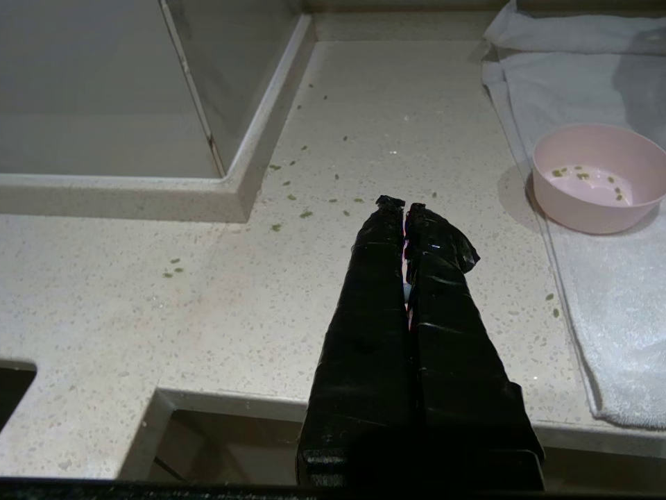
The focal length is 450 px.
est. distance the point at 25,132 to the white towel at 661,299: 57.2cm
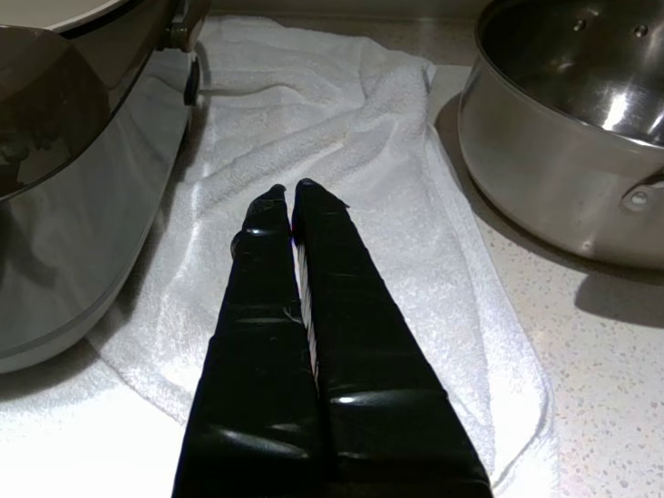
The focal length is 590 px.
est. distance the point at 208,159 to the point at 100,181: 20.4cm
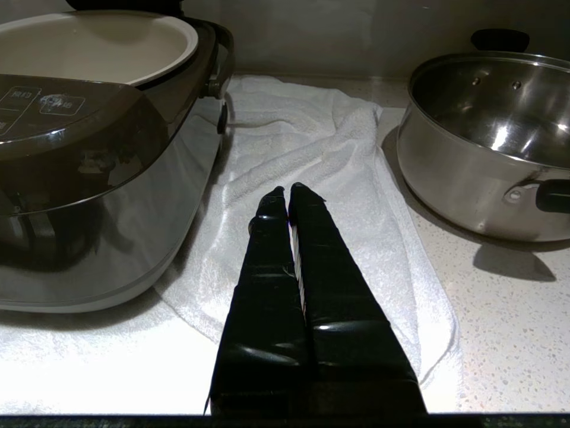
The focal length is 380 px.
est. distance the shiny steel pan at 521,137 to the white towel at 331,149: 23.2cm
